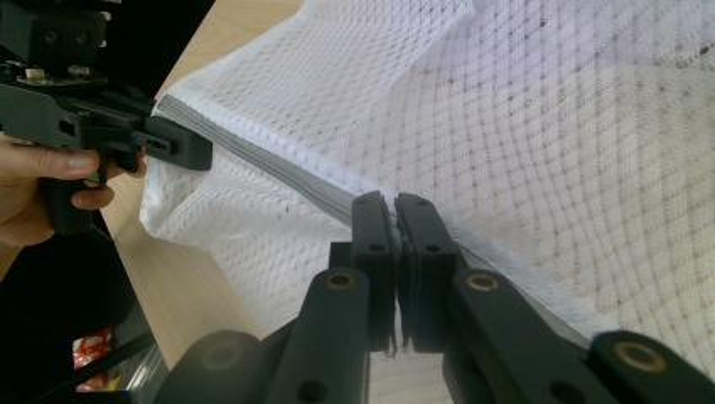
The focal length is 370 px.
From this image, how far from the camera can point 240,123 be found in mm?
168

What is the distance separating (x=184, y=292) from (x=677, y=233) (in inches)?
11.17

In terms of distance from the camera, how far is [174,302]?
27.4 cm

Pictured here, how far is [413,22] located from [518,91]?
79 mm

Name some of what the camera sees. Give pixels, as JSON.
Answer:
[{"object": "zipper", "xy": [270, 169]}]

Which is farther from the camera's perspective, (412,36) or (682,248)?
(412,36)

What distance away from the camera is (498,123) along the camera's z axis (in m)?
0.16

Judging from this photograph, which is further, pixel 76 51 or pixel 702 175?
pixel 76 51

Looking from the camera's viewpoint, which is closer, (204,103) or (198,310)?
(204,103)

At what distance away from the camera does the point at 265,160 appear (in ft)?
0.52

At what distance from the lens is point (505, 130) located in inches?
6.34

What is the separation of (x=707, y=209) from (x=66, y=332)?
5.349 ft

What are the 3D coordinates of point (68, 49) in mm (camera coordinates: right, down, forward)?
(-146, -78, 184)

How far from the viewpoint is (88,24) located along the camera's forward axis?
0.18 m

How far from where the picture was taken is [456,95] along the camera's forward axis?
0.576 ft

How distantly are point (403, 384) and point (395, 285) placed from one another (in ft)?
0.28

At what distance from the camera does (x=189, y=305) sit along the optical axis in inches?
10.29

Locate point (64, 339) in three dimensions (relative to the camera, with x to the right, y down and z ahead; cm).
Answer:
(-100.9, 47.4, 125.9)
